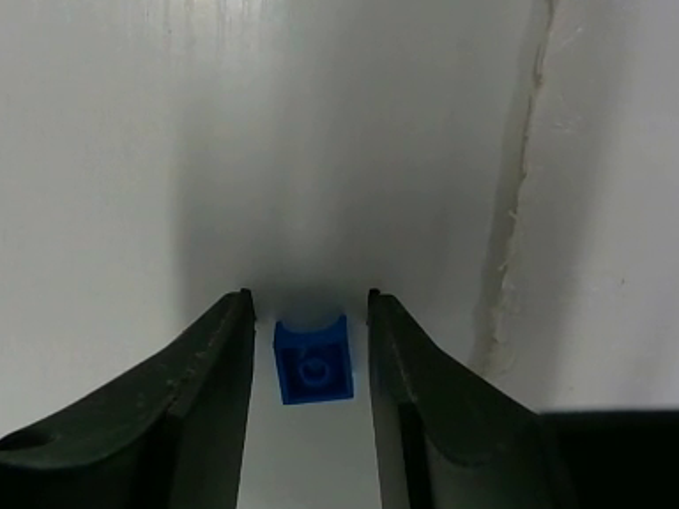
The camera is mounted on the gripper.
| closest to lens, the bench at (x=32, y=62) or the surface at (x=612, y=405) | The bench at (x=32, y=62) |
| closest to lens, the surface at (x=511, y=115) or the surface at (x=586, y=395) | The surface at (x=511, y=115) |
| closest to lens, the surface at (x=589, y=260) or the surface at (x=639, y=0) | The surface at (x=639, y=0) |
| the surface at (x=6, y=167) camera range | 0.138 meters |
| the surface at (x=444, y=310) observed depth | 0.152 meters |
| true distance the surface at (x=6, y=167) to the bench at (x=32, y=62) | 0.022 meters |
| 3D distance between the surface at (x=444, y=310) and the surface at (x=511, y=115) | 0.044 meters |
